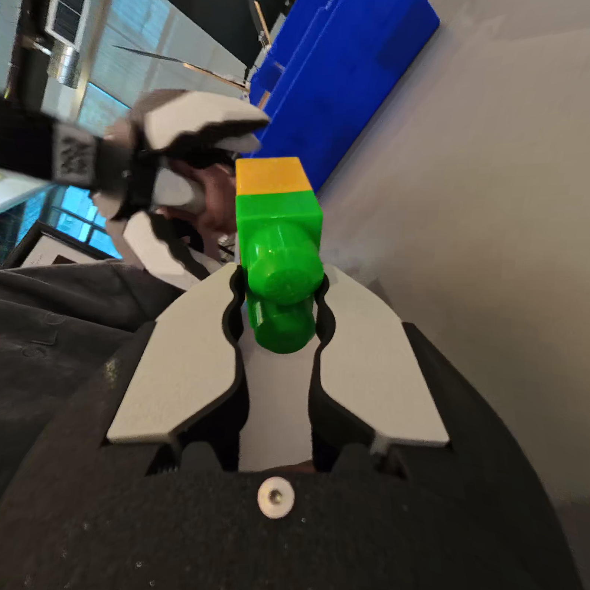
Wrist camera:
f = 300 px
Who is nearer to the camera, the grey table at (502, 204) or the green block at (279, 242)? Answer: The green block.
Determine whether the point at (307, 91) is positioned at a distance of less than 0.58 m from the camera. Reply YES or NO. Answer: YES.
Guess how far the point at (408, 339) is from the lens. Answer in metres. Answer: Around 0.089 m.
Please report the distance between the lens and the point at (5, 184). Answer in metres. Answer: Around 3.078 m.
